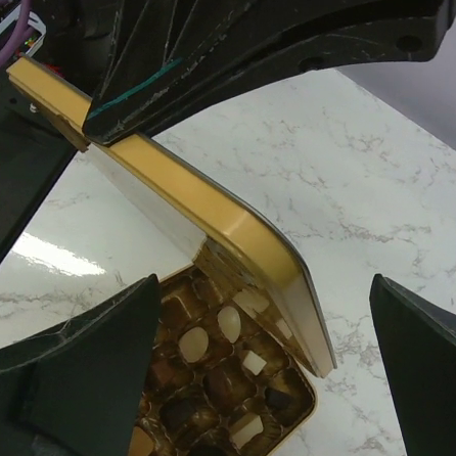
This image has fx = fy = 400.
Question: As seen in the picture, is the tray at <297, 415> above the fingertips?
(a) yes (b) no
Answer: (b) no

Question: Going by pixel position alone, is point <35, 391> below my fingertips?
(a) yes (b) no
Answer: (a) yes

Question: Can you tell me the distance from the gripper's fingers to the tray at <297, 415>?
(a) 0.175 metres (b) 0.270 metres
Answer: (b) 0.270 metres

